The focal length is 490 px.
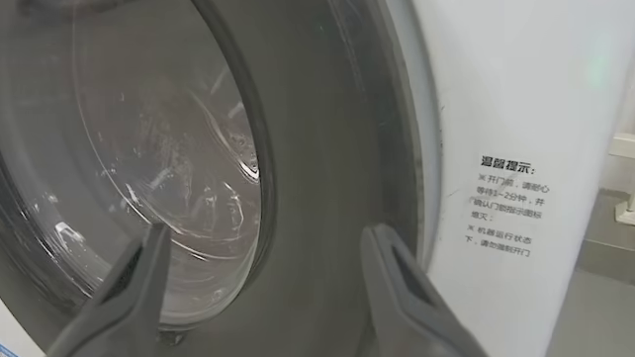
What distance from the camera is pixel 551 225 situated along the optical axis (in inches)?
8.09

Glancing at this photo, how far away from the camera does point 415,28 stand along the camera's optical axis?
196mm

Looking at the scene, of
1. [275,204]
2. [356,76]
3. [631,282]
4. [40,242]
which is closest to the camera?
[356,76]

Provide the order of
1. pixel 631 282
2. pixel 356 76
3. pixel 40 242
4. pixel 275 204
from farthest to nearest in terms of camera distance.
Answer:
pixel 631 282 > pixel 40 242 > pixel 275 204 > pixel 356 76

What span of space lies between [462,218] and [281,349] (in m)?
0.113

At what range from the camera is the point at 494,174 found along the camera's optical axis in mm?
207

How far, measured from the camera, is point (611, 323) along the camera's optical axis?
0.813m

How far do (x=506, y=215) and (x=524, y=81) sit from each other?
5.5 centimetres

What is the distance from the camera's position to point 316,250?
215 millimetres

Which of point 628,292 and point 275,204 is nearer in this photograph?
point 275,204

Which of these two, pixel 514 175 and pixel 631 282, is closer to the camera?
pixel 514 175

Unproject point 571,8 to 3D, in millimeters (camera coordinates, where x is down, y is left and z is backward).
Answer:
(-59, -87, -177)

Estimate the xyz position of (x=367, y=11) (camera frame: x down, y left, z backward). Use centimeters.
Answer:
(-5.9, -1.8, -17.4)

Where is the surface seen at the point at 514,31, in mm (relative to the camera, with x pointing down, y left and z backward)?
(-54, -72, -186)

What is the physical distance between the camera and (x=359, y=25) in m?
0.175

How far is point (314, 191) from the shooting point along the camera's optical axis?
20.3cm

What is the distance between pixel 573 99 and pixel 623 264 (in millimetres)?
794

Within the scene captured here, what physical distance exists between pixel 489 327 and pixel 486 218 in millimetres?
54

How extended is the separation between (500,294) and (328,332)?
7.7 cm

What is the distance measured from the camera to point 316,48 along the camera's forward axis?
181 millimetres

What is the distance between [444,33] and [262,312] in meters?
0.161

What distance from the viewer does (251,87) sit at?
20.3cm
